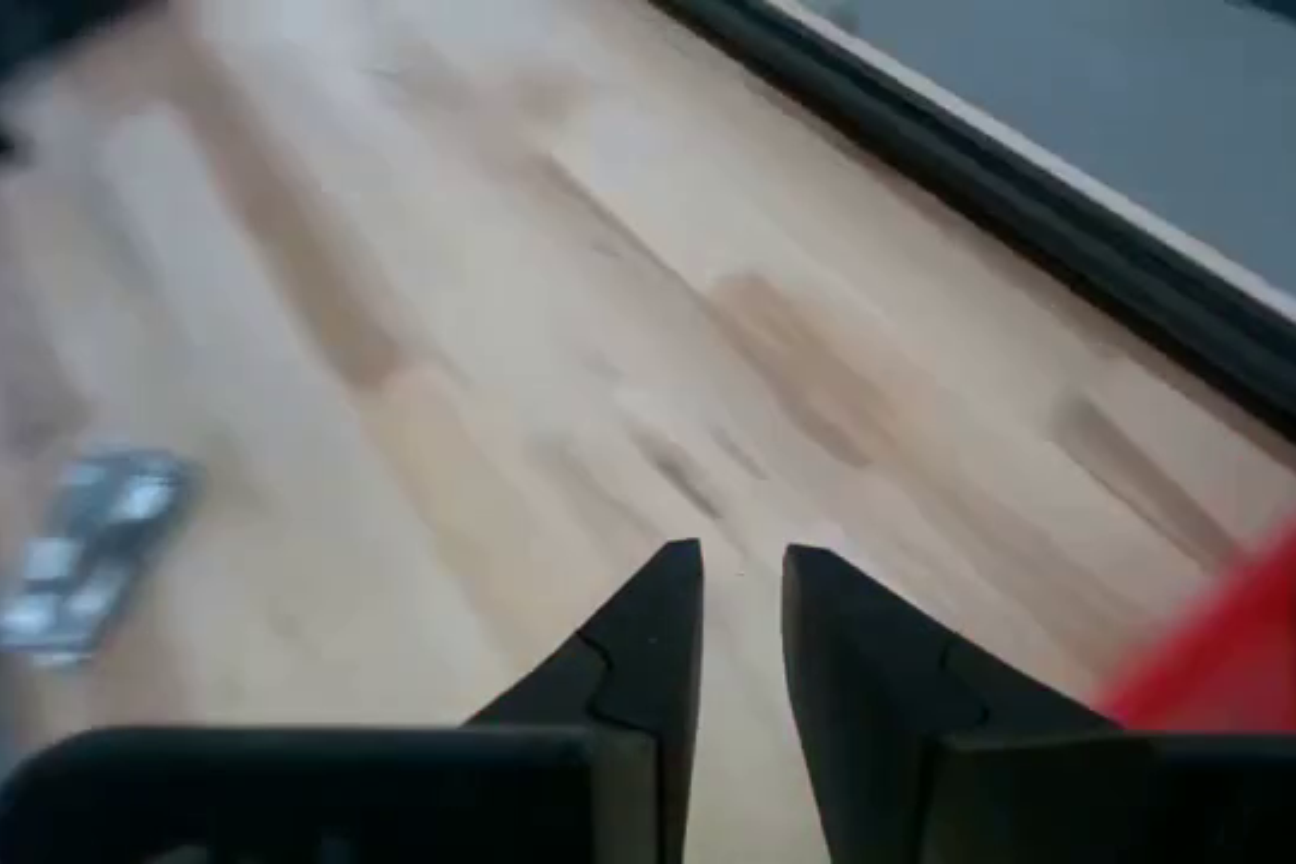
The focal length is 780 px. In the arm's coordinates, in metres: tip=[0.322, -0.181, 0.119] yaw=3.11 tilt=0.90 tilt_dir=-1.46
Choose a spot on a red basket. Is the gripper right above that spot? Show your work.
Red basket: pixel (1225, 680)
Spot straight below the gripper: (789, 731)
Gap right in the image ≈ 0.116 m
Gap up in the image ≈ 0.008 m
Image right, in the arm's axes = (cos(yaw), sin(yaw)) = (cos(3.11), sin(3.11)) = (-1.000, 0.032)
Image up, in the arm's axes = (-sin(yaw), cos(yaw)) = (-0.032, -1.000)
Move = gap right × image right + gap up × image up = 0.116 × (-1.000, 0.032) + 0.008 × (-0.032, -1.000) = (-0.116, -0.004) m
Target = tip + move = (0.322, -0.181) + (-0.116, -0.004) = (0.206, -0.185) m
Length of the move = √((-0.116)² + (-0.004)²) = 0.116 m
Lined up (within 0.02 m)? 0.116 ≥ 0.02, so no
